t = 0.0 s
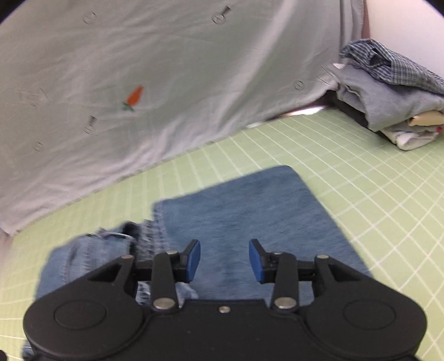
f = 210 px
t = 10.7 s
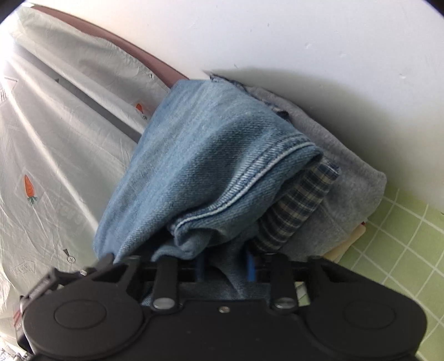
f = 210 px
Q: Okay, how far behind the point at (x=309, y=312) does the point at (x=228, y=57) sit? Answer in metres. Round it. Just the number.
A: 0.14
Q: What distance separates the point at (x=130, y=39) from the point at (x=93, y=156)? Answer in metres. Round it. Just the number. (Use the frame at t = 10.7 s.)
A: 0.28
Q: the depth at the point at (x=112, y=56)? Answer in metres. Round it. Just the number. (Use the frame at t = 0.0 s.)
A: 0.33
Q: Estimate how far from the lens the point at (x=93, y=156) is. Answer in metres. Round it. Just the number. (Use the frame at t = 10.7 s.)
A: 0.41
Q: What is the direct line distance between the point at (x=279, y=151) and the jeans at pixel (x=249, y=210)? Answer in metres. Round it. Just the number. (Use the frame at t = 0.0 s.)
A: 0.20
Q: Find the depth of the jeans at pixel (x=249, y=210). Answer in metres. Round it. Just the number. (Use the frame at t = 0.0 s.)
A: 0.29
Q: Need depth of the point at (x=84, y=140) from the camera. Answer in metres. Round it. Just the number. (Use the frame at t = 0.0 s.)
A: 0.43
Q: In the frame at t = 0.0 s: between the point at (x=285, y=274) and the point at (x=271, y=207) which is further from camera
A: point at (x=271, y=207)
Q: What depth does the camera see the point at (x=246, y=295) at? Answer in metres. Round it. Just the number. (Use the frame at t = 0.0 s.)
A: 0.20
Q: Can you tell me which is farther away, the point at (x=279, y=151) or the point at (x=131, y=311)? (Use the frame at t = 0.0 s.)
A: point at (x=279, y=151)
